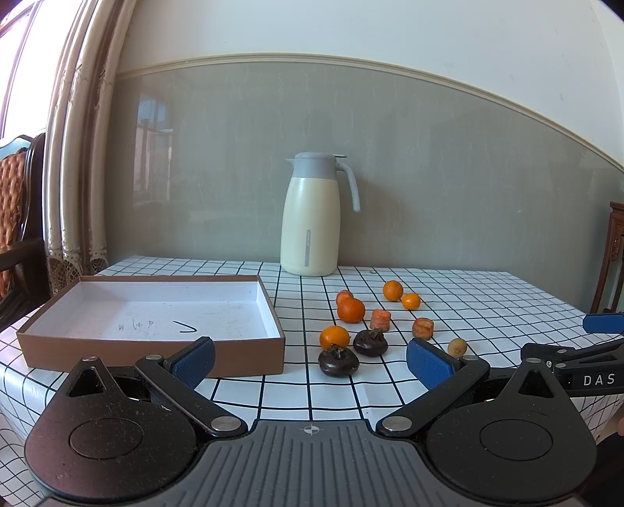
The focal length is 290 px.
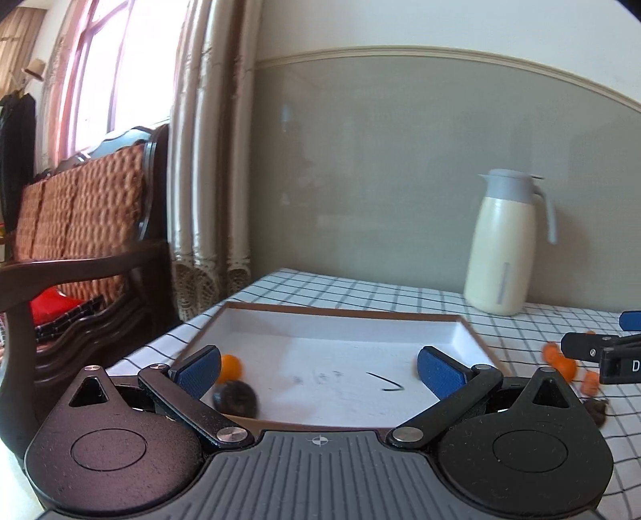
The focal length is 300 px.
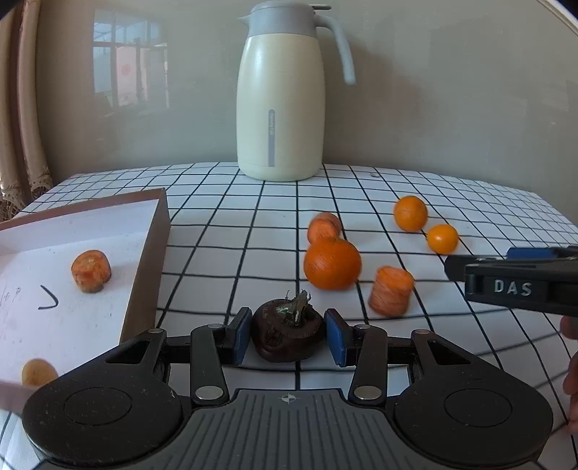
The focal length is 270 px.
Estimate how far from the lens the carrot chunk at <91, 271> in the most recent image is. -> 175 millimetres.
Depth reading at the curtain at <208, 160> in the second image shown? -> 614 millimetres or so.
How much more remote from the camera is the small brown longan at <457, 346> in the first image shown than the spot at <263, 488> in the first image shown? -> Depth difference is 299 millimetres.
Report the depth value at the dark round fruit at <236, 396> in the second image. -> I'd estimate 242 millimetres.
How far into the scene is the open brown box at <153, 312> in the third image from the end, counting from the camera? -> 411 millimetres or so.
